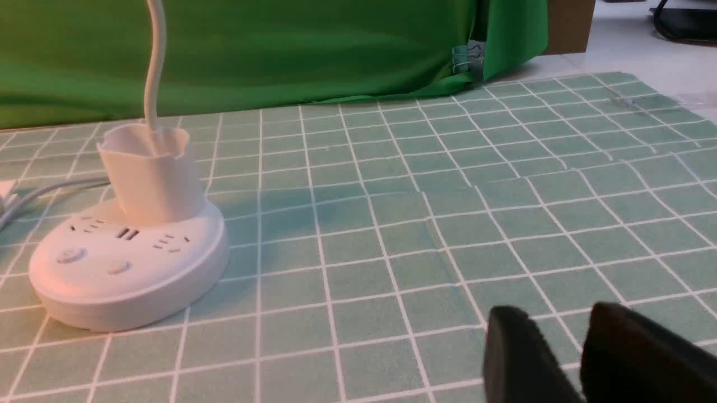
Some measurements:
Q1. Find a cup-shaped holder and give the pixel.
A1. [148, 178]

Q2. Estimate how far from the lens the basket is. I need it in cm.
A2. no basket in view

Q3. camera distance: the surface at [694, 197] less than the surface at [53, 108]? Answer yes or no.
A3. yes

